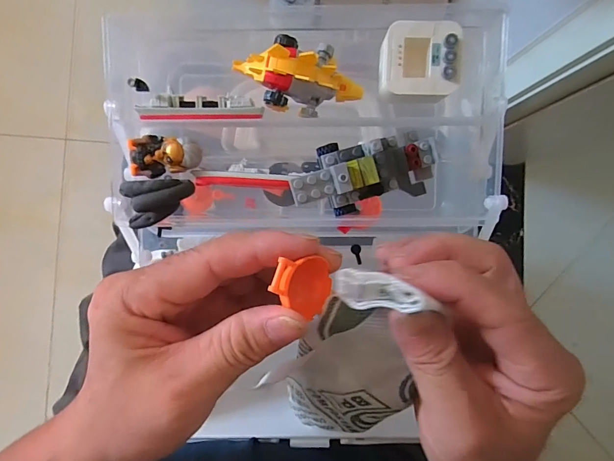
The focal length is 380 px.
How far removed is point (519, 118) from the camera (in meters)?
0.640

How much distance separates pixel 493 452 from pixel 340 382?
0.088 m

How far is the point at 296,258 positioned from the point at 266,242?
0.016m

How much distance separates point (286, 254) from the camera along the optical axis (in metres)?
0.175

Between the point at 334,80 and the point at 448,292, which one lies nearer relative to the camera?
the point at 448,292

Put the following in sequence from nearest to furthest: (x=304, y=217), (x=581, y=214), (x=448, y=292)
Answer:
1. (x=448, y=292)
2. (x=304, y=217)
3. (x=581, y=214)

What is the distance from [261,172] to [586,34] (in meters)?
0.473

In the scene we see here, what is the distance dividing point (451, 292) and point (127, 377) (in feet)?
0.482

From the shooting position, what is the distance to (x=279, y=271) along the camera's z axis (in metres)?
0.170

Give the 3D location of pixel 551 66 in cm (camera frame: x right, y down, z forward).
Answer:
(32.4, -21.6, 50.4)

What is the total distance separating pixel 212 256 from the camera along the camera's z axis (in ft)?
0.568

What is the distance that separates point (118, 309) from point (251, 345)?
6.2 centimetres

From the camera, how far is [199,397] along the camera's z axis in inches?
6.58

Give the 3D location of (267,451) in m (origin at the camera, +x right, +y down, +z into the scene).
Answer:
(-0.030, 0.169, 0.291)

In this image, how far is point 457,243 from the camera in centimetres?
19.0

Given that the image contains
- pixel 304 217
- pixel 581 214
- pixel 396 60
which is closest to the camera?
pixel 396 60

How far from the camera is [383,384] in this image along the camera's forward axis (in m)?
0.220

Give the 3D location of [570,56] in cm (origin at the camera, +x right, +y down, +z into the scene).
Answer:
(33.1, -21.9, 47.9)

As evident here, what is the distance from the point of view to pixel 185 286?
0.173m

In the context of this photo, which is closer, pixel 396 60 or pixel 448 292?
pixel 448 292

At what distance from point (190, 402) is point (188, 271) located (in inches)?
2.23

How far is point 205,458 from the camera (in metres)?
0.274

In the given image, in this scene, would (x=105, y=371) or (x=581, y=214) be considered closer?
(x=105, y=371)
